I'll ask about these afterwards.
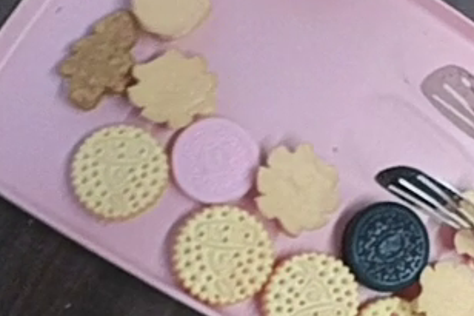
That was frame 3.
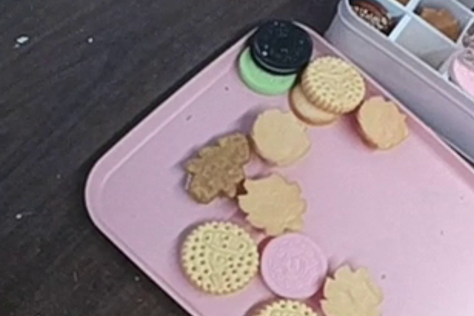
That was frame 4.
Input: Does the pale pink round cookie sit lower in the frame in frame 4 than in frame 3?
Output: yes
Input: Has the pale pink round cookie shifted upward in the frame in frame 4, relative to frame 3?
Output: no
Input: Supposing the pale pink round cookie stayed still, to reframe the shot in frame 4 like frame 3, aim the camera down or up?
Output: down
